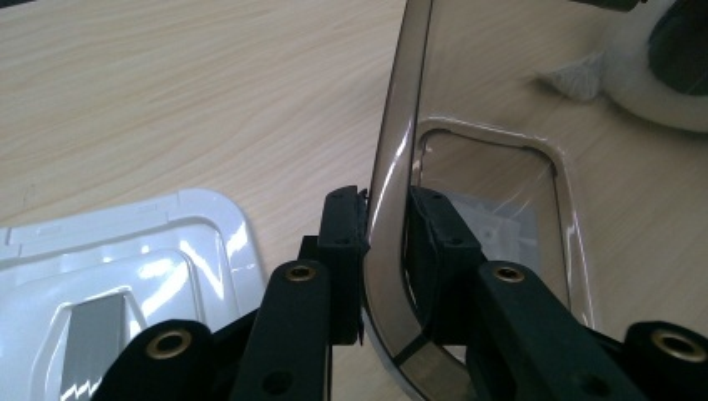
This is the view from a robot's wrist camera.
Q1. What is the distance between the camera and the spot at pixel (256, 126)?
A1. Depth: 27.4 centimetres.

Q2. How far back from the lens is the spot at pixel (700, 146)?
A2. Approximately 29.9 centimetres.

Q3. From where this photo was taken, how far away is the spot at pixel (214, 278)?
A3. It's about 20.6 centimetres away.

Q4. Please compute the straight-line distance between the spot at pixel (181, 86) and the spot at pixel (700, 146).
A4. Somewhere around 43.0 centimetres.

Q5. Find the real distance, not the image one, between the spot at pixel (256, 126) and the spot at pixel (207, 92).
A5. approx 5.5 centimetres

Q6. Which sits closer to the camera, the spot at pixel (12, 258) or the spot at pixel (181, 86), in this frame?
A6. The closer one is the spot at pixel (12, 258).

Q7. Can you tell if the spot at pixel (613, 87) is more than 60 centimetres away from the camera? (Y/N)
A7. N

